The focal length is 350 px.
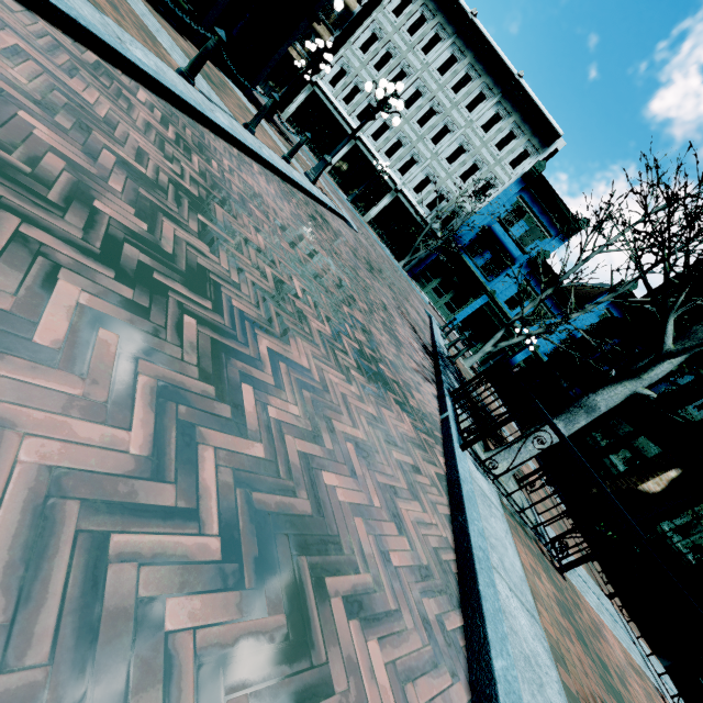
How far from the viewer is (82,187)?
6.07 ft

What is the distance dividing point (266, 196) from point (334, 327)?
9.07ft

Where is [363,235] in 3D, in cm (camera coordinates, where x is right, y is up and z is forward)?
(55, 554, 1681)

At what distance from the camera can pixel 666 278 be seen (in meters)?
4.43

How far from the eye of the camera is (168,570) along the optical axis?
1023mm

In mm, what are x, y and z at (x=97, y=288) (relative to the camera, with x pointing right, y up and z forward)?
(-1075, 267, 1486)

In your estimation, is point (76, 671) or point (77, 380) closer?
point (76, 671)

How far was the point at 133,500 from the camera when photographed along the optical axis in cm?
107

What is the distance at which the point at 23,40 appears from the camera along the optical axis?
2.35 meters

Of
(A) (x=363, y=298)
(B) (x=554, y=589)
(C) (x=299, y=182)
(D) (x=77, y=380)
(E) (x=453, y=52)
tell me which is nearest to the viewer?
(D) (x=77, y=380)

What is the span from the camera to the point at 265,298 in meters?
2.83

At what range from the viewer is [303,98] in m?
26.5

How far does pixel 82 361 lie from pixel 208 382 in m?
0.52

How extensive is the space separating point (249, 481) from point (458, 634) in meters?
1.57

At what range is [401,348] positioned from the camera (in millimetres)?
6180

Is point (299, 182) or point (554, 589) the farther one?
point (299, 182)

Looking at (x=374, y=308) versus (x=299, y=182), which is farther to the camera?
(x=299, y=182)

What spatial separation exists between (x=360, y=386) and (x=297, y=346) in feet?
2.81

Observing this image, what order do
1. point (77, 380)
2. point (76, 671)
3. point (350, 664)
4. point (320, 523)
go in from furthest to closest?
point (320, 523)
point (350, 664)
point (77, 380)
point (76, 671)

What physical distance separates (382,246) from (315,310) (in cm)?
2162

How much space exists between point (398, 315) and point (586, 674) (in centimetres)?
675

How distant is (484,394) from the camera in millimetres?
12977

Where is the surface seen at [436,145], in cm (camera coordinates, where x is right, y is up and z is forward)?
(620, 1501, 2561)
